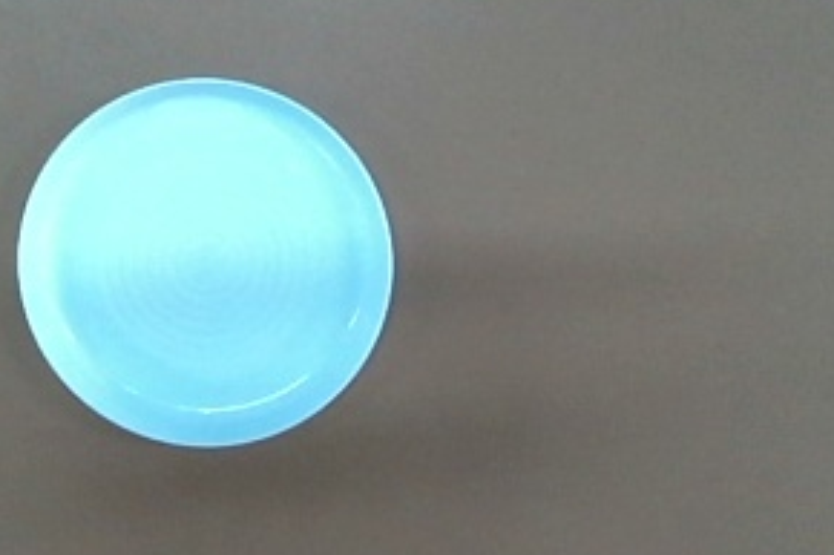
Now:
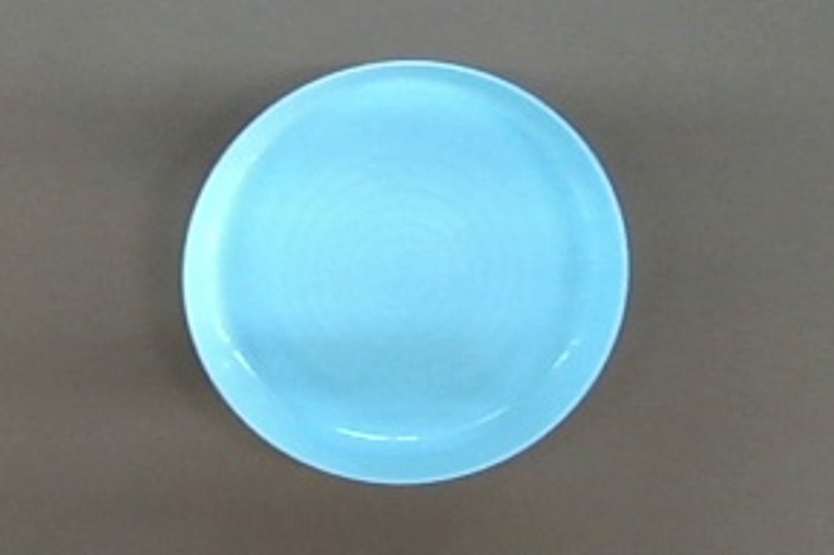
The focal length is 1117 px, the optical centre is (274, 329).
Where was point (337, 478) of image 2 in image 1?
[174, 447]
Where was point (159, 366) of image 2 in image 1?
[11, 366]
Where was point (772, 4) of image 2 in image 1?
[479, 11]
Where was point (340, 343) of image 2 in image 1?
[163, 329]
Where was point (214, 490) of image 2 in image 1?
[70, 474]
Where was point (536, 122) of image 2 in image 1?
[299, 122]
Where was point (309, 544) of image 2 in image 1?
[159, 516]
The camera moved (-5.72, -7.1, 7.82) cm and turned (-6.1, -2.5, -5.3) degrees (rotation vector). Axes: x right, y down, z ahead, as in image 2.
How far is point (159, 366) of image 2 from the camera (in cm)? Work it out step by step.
In image 1: (11, 366)
Lens distortion: small
With the camera's turn undone = (11, 366) rotated by (6.1, 2.5, 5.3) degrees = (64, 225)
Shift in y = 225 - 366 = -141 px
Pixels from centre = 225 - 329 = -104 px
Depth = (focal length * move down - pixels from centre * move ahead) / shift = (1117 * (-7.1) - (-104) * 7.82) / (-141) = (-7930.7 - (-813.28)) / (-141) = -7117.42 / (-141) = 50.5 cm
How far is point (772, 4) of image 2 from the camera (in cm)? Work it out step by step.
In image 1: (479, 11)
Lens distortion: small
With the camera's turn undone = (479, 11) rotated by (6.1, 2.5, 5.3) degrees = (574, -102)
Shift in x = 574 - 772 = -198 px
Pixels from centre = 574 - 274 = 300 px
Depth = (focal length * move right - pixels from centre * move ahead) / shift = (1117 * (-5.72) - 300 * 7.82) / (-198) = (-6389.24 - 2346) / (-198) = -8735.24 / (-198) = 44.1 cm
